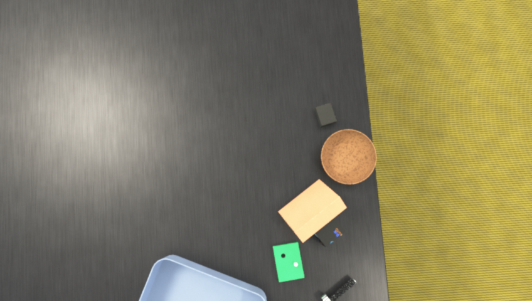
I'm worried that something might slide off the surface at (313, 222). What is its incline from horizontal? 34 deg
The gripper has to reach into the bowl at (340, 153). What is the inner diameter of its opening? 120 millimeters
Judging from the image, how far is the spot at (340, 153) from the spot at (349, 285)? 295 millimeters
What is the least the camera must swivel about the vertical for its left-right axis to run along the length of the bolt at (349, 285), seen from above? 39 deg
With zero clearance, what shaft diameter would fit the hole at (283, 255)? 10 millimeters
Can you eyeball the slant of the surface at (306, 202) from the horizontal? 55 deg
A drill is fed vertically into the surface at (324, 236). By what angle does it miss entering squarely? 0 deg
